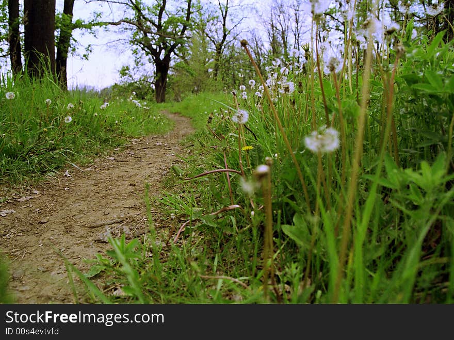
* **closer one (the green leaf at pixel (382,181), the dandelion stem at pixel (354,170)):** dandelion stem
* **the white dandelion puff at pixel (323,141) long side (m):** 0.040
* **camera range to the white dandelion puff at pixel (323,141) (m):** 0.437
